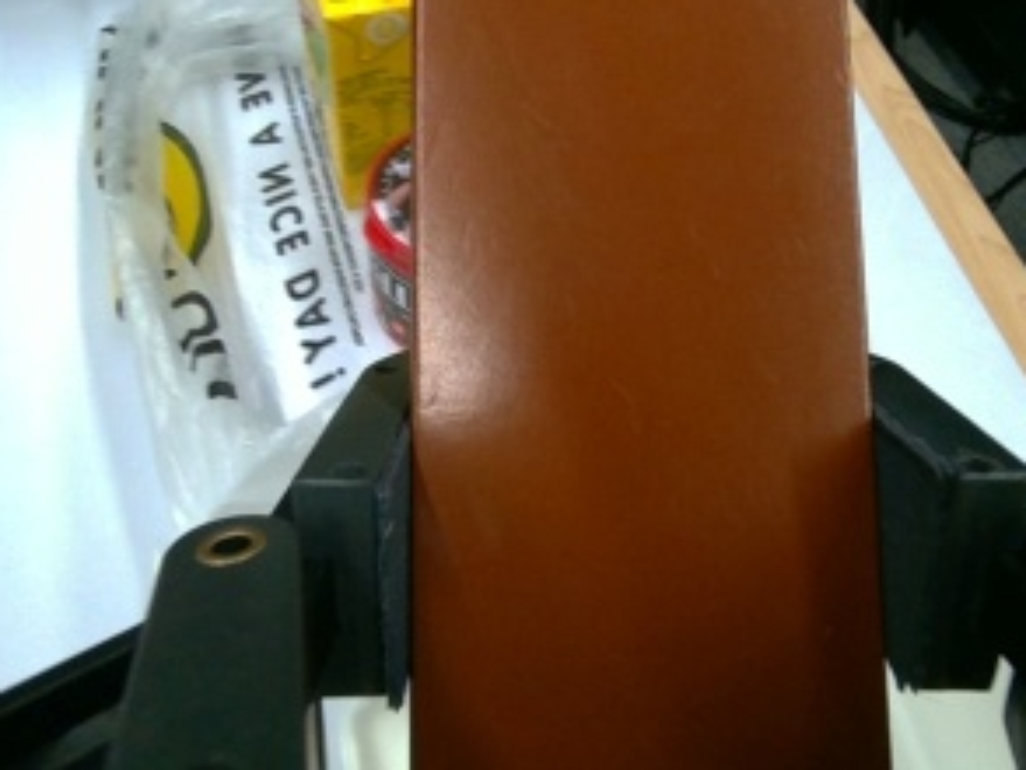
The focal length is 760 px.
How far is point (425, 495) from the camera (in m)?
0.079
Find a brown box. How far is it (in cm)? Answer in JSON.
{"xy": [632, 334], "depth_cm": 8.1}
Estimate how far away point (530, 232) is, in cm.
8.1
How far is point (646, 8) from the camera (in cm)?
8.4
